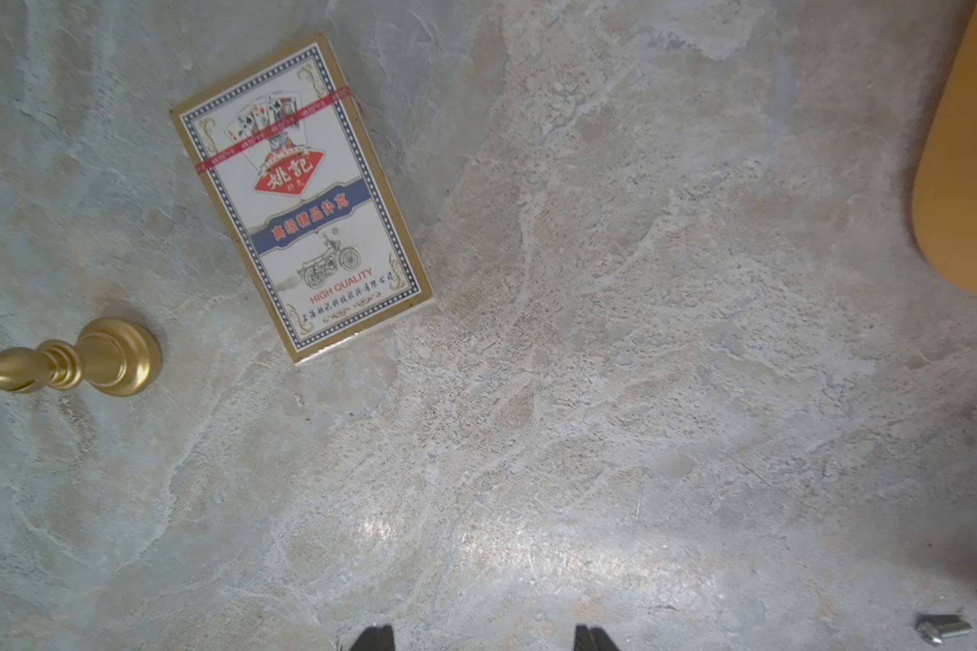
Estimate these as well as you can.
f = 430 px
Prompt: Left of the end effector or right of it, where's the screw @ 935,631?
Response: right

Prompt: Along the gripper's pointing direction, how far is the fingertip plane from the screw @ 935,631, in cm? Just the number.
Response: 7.2

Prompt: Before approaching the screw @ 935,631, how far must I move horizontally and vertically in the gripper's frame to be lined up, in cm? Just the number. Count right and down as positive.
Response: (21.1, 9.9)

